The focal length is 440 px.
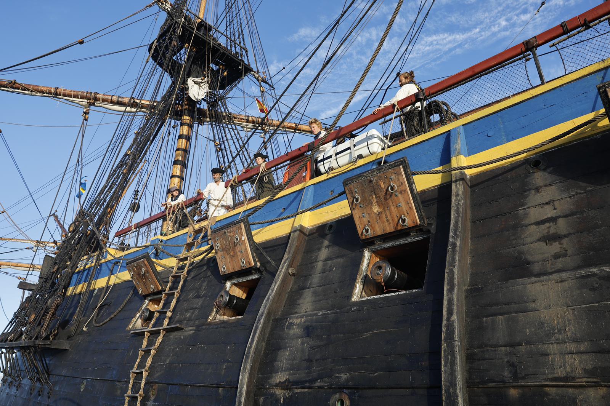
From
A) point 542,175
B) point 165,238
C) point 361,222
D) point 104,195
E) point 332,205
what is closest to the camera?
point 542,175

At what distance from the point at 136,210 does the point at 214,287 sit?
8383 millimetres

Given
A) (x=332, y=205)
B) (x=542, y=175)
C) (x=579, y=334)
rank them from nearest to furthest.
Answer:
1. (x=579, y=334)
2. (x=542, y=175)
3. (x=332, y=205)

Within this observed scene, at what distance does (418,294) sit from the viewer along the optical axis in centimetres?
412

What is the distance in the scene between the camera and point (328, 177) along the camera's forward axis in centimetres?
628

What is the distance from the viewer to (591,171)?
3803mm

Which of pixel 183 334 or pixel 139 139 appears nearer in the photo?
pixel 183 334

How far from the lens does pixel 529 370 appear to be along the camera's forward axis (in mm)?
3096

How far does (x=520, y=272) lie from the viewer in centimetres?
363

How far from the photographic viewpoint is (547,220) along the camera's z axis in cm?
380

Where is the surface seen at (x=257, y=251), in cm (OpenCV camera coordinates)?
(-69, 72, 639)

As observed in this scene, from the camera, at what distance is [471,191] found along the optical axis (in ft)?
15.2

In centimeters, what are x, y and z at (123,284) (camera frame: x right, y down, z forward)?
(-390, 176, 937)

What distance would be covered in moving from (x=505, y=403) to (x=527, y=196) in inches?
75.7

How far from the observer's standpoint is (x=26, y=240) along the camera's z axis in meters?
25.0

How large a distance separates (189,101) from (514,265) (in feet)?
51.1

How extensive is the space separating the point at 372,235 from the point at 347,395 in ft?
5.62

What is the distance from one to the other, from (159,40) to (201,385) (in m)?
15.5

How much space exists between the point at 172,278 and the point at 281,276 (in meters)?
2.94

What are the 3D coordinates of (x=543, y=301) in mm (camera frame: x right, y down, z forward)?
(1821, 754, 3316)

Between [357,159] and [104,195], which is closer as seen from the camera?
[357,159]

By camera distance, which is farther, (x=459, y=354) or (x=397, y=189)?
(x=397, y=189)

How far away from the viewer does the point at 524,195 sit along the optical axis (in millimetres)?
4133
